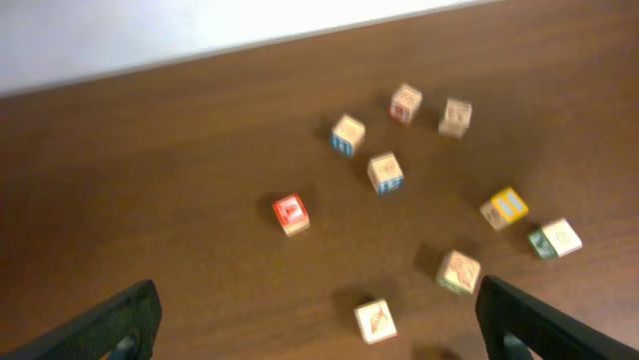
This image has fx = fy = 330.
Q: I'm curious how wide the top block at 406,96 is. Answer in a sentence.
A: My estimate is 3.4 cm.
